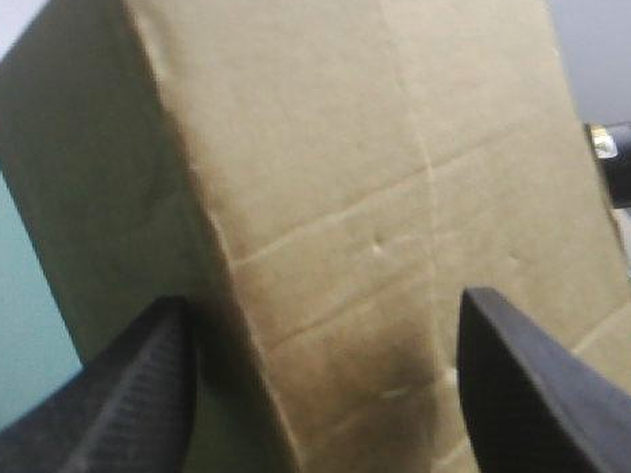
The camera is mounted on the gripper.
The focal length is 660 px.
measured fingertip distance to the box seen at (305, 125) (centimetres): 3.8
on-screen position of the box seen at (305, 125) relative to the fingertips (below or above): above
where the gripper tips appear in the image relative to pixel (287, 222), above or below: below
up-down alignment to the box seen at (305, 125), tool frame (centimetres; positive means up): 3.6
